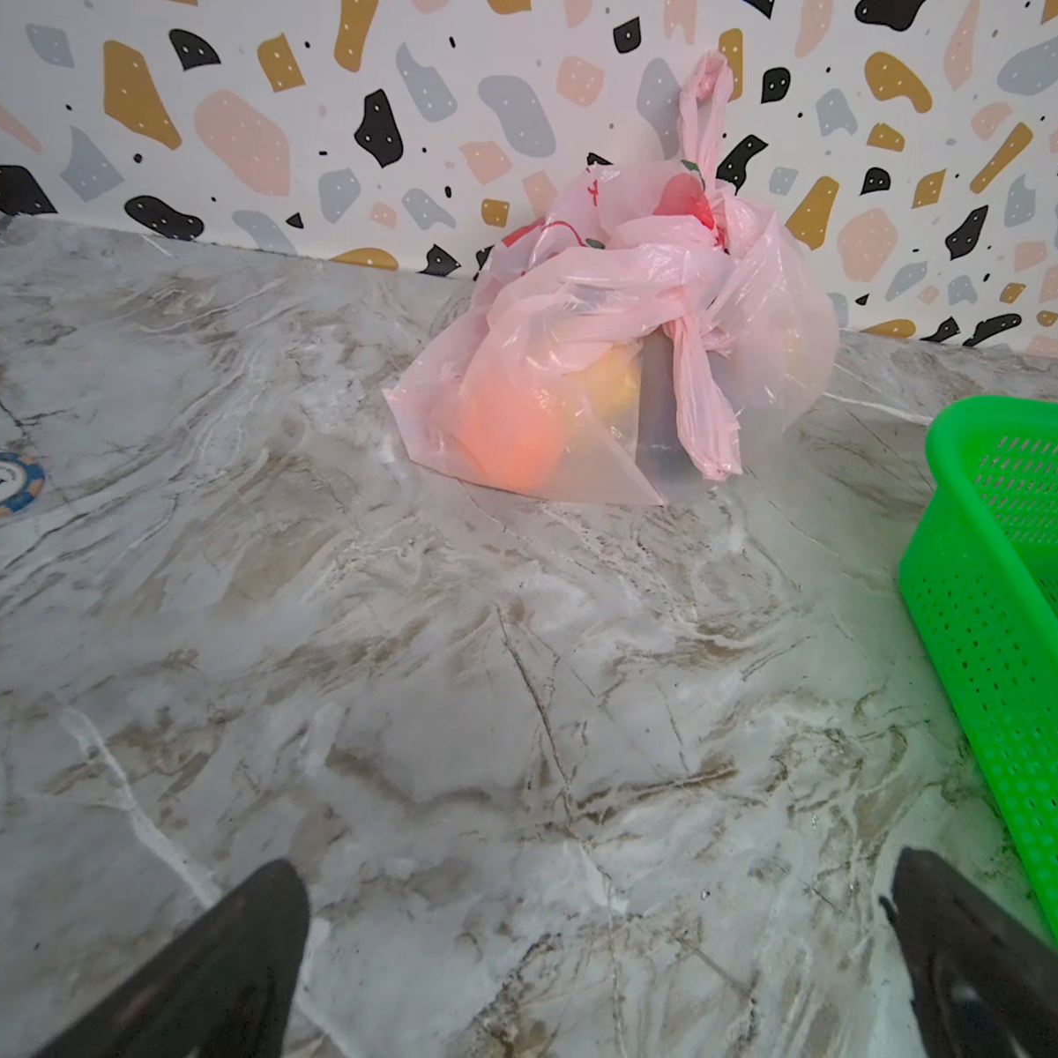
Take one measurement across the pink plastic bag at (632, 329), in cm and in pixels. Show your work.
Real span: about 18.9 cm
Edges: (535, 222), (745, 454)
Apparent span = sqrt((745 - 535)^2 + (454 - 222)^2) = 313 px
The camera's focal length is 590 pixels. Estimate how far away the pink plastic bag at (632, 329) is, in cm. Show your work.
Depth = focal length * real span / apparent span = 590 * 18.9 / 313 = 35.6 cm
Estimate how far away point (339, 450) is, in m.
0.348
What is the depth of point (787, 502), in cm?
40.1
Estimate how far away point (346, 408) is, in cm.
36.8
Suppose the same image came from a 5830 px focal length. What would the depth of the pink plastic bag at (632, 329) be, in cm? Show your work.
Depth = focal length * real span / apparent span = 5830 * 18.9 / 313 = 352.0 cm
